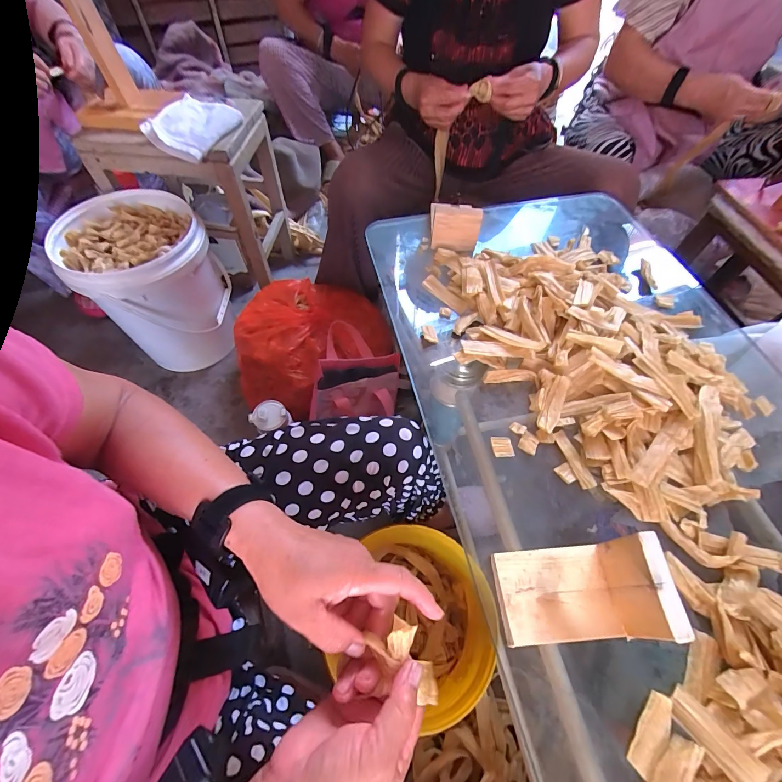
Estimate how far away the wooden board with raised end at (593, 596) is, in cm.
31.0
